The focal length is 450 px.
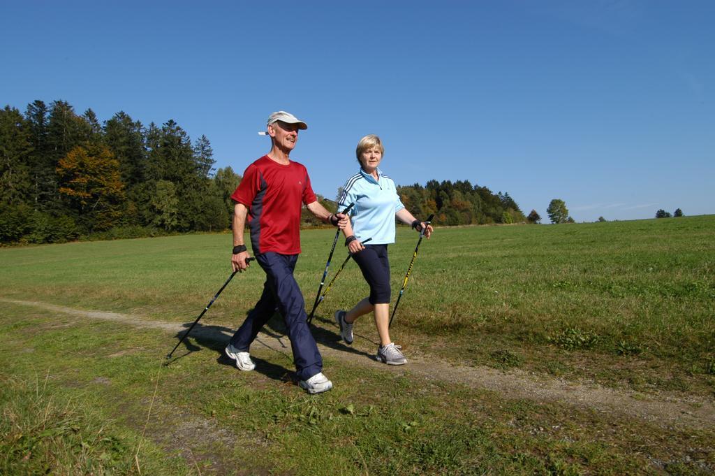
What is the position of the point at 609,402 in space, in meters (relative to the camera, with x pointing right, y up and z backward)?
(2.19, -1.42, -3.94)

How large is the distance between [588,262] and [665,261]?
189 cm

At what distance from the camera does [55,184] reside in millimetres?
70375

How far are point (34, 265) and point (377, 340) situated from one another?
2818 centimetres

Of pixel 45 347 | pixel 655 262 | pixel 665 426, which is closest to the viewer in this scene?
pixel 665 426

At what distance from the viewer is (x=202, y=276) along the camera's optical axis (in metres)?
16.4

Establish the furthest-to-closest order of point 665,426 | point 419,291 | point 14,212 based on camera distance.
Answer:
point 14,212
point 419,291
point 665,426

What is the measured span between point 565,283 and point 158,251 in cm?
3576

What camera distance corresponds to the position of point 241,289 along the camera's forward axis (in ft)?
40.6

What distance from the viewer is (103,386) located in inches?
196

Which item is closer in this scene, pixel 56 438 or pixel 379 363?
pixel 56 438

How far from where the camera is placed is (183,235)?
7519cm

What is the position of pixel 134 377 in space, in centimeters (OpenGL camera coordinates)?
(-255, -159, -518)

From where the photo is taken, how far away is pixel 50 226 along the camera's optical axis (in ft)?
196

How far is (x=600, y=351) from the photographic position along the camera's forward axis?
17.4 feet

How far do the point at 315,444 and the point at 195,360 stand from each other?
3136mm

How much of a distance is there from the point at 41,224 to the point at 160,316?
6180 cm

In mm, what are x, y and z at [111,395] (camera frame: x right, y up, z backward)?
(-2535, -1618, -4680)

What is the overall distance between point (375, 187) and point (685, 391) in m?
3.81

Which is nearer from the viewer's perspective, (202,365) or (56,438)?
(56,438)

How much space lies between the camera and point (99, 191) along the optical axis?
236 ft

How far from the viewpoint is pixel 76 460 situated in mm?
2723

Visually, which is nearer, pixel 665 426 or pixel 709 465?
pixel 709 465
